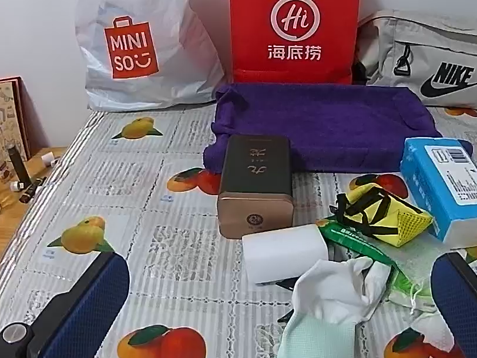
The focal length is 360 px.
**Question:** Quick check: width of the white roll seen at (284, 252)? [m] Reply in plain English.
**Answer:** A grasp on the white roll seen at (284, 252) requires a jaw opening of about 0.050 meters.

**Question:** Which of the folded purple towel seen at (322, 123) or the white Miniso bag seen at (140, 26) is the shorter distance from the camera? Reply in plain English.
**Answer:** From the camera's viewpoint, the closer of the folded purple towel seen at (322, 123) and the white Miniso bag seen at (140, 26) is the white Miniso bag.

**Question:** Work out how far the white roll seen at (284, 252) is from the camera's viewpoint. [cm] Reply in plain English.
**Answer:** From the lens, the white roll seen at (284, 252) is about 33.7 centimeters away.

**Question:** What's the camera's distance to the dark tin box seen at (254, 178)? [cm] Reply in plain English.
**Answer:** The dark tin box seen at (254, 178) appears at a camera distance of 39.0 centimeters.

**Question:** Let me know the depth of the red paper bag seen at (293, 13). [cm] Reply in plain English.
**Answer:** The red paper bag seen at (293, 13) sits 59.5 centimeters from the camera.

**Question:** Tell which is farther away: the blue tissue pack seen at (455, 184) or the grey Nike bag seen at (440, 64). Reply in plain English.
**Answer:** Between the blue tissue pack seen at (455, 184) and the grey Nike bag seen at (440, 64), the greater distance from the camera belongs to the grey Nike bag.

